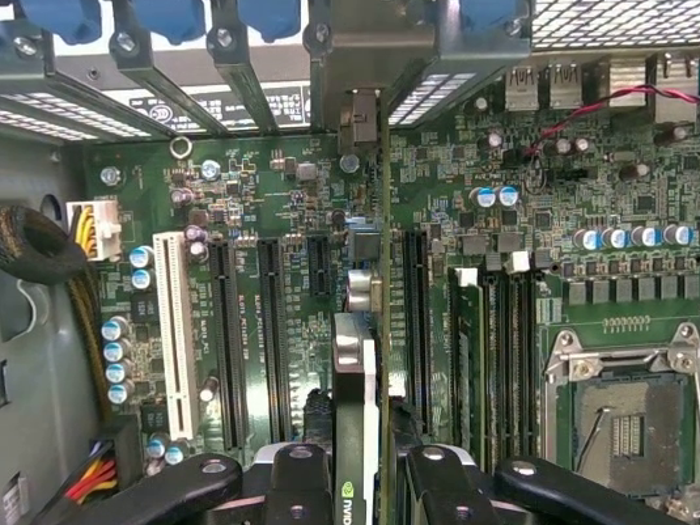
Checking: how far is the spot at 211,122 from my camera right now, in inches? That's 7.3 in.
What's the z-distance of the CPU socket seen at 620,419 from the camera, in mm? The CPU socket seen at 620,419 sits about 238 mm away.
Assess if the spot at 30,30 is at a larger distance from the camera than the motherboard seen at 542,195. no
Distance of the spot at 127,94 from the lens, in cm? About 13.4 cm from the camera.
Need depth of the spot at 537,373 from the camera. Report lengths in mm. Roughly 232 mm.
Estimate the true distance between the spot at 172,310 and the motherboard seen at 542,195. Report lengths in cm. They're about 16.4 cm apart.
